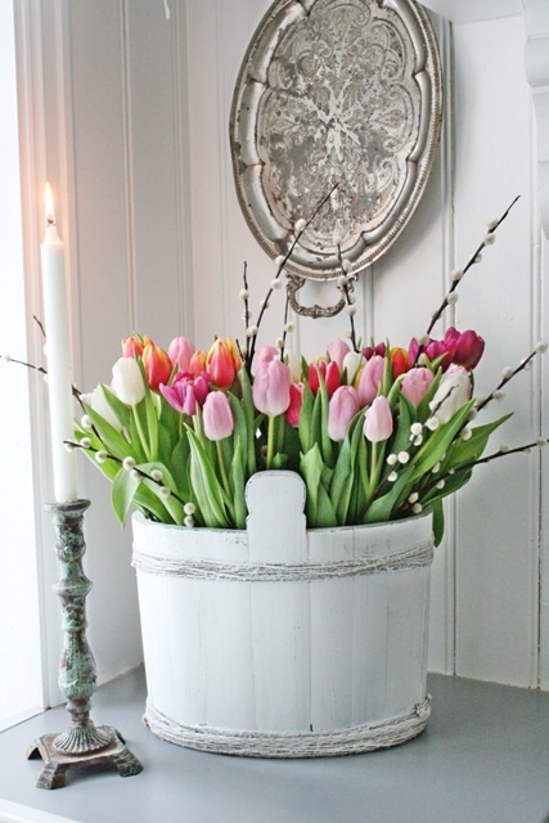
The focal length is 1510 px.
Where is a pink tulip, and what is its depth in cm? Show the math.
Position in the image: (451, 394)
Edges: (439, 421), (463, 367)
Apparent size = √((463 - 439)² + (421 - 367)²) = 59 px
Physical size ≈ 5.8 cm
Depth = focal length · physical size / apparent size = 1510 · 5.8 / 59 = 148.4 cm
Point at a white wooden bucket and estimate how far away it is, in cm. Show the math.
Position in the image: (286, 629)
Edges: (142, 619), (424, 639)
Apparent size = √((424 - 142)² + (639 - 619)²) = 283 px
Physical size ≈ 28.3 cm
Depth = focal length · physical size / apparent size = 1510 · 28.3 / 283 = 151.0 cm
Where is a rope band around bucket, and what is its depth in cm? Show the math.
Position in the image: (282, 570)
Edges: (135, 567), (431, 562)
Apparent size = √((431 - 135)² + (567 - 562)²) = 296 px
Physical size ≈ 29.3 cm
Depth = focal length · physical size / apparent size = 1510 · 29.3 / 296 = 149.5 cm
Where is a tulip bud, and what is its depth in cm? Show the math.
Position in the image: (271, 387)
Edges: (269, 416), (274, 360)
Apparent size = √((274 - 269)² + (416 - 360)²) = 56 px
Physical size ≈ 5.4 cm
Depth = focal length · physical size / apparent size = 1510 · 5.4 / 56 = 145.6 cm
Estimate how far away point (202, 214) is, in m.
1.920
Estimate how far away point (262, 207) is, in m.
1.826
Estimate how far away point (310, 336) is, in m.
1.838
